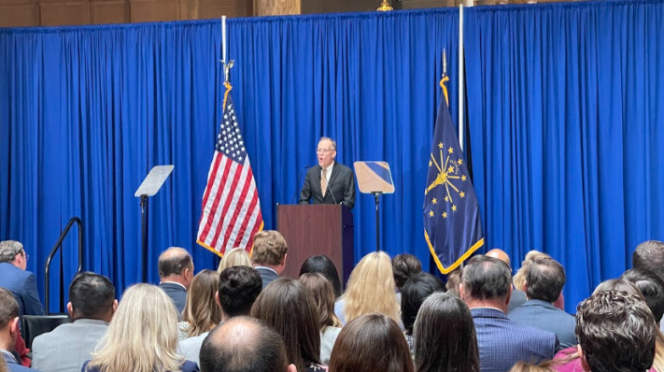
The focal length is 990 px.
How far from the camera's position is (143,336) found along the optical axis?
3556 millimetres

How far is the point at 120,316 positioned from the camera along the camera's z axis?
3.64 metres

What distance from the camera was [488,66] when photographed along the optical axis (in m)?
9.86

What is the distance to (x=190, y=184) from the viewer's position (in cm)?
1062

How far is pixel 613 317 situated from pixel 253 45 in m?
8.27

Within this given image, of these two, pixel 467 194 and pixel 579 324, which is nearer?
pixel 579 324

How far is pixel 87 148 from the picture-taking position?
35.5 ft

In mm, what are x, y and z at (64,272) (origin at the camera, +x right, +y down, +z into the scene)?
(-2938, 950, 10852)

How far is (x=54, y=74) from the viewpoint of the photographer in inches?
430

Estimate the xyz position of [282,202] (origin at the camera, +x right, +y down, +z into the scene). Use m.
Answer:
(-0.52, 0.17, 10.45)

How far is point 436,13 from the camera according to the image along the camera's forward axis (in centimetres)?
1009

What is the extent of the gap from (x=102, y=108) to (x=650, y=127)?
575 centimetres

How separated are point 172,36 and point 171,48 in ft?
0.41

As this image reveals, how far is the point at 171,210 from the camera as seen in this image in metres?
10.7

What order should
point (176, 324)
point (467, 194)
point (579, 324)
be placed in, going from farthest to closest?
point (467, 194)
point (176, 324)
point (579, 324)

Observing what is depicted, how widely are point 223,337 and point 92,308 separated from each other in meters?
2.26

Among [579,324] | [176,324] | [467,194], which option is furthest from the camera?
[467,194]

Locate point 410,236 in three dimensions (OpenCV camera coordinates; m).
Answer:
(0.81, 0.51, 10.15)

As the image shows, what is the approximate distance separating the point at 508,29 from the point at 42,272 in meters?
5.67

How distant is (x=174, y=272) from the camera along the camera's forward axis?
5.90m

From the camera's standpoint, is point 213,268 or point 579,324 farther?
point 213,268

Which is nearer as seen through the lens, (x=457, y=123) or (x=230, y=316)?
(x=230, y=316)

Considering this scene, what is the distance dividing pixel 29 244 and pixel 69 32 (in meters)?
2.39
